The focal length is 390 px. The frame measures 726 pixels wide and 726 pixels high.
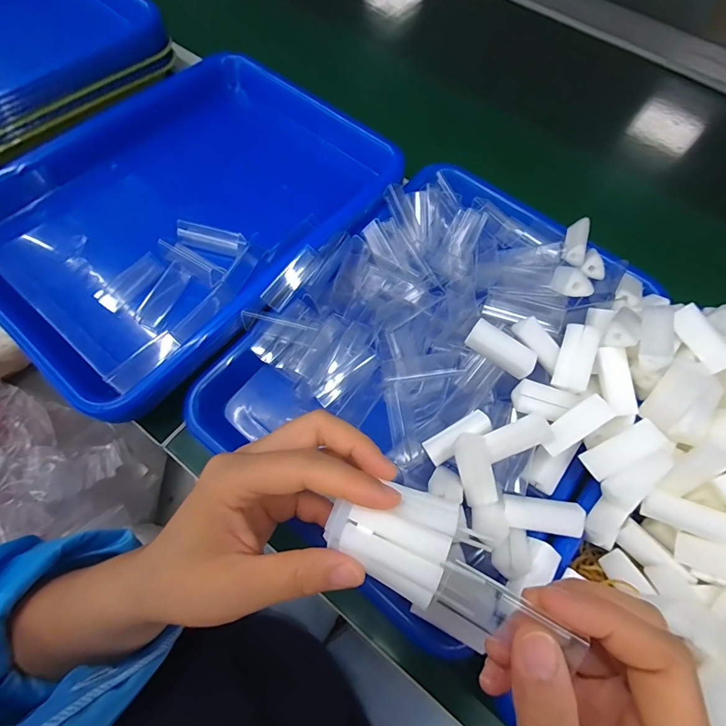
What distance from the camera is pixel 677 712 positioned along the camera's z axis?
0.417 ft

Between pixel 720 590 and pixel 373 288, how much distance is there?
0.29 m

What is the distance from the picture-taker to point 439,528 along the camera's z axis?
17.2cm

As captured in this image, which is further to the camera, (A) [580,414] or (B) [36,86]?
(B) [36,86]

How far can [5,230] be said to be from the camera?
13.09 inches

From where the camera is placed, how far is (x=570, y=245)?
12.39 inches

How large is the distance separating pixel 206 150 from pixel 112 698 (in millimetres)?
459

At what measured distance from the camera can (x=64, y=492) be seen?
67.8cm

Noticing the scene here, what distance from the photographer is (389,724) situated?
13.30 inches

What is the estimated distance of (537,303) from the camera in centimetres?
31.6

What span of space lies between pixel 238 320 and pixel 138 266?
10.1 centimetres

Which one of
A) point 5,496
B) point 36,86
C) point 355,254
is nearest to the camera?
point 355,254

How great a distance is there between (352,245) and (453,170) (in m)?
0.13

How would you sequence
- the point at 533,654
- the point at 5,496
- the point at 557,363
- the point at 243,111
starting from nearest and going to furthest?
the point at 533,654, the point at 557,363, the point at 243,111, the point at 5,496

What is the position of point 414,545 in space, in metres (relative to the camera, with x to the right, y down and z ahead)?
(0.022, 0.080, 0.171)

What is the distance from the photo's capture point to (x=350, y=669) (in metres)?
0.39

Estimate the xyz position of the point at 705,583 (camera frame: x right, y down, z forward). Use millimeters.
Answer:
(203, 131, 231)

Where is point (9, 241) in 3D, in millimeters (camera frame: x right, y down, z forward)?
(-307, -106, 338)

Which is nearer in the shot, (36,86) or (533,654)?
(533,654)

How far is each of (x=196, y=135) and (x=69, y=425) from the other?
60.4cm

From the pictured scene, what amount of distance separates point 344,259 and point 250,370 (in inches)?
4.60

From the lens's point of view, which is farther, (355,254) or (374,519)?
(355,254)

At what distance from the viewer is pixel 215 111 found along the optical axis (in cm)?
41.3
